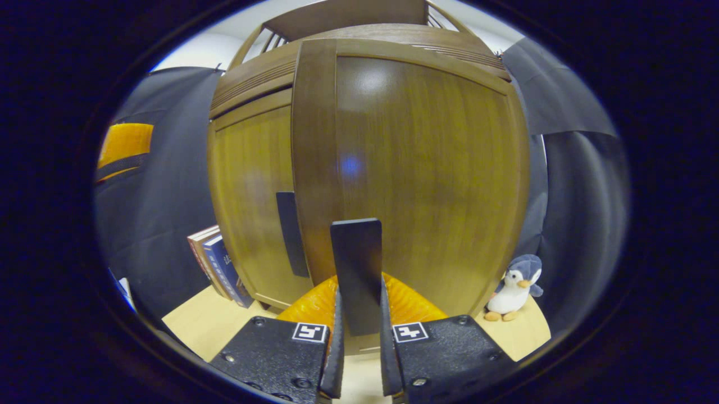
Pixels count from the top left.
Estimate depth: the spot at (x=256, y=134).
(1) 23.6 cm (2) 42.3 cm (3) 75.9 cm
1
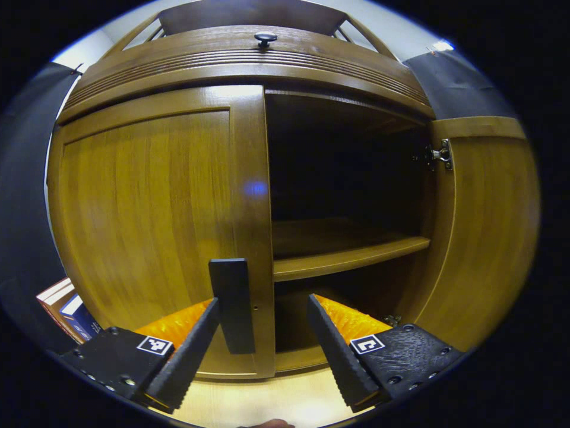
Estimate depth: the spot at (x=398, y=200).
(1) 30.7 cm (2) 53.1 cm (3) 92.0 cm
1
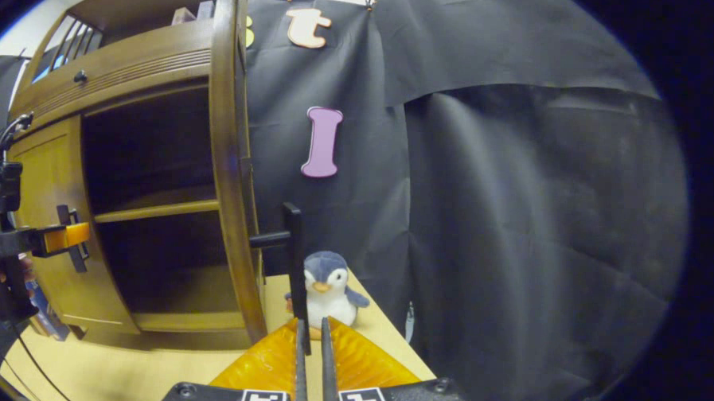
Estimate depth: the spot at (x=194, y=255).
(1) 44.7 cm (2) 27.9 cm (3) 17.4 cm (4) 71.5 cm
4
